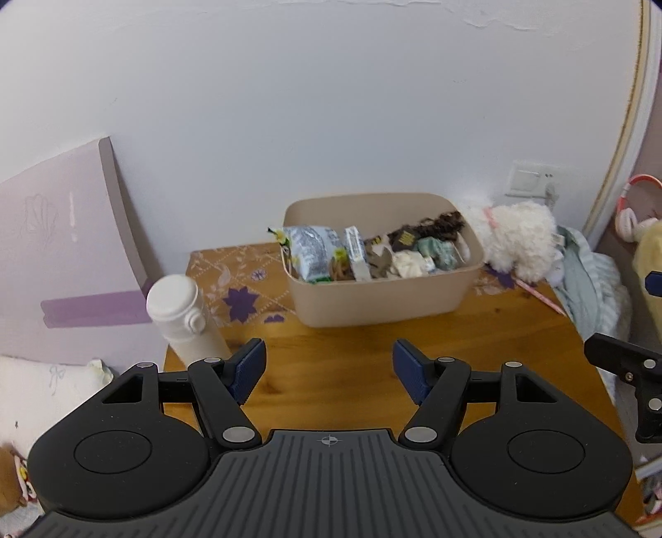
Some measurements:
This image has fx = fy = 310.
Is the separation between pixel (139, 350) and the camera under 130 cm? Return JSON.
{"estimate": true}
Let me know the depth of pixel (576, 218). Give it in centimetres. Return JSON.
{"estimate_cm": 61.1}
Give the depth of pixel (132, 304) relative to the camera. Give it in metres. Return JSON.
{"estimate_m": 0.594}
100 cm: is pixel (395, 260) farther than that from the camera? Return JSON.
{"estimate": false}
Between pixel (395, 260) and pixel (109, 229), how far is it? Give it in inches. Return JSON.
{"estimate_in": 21.4}
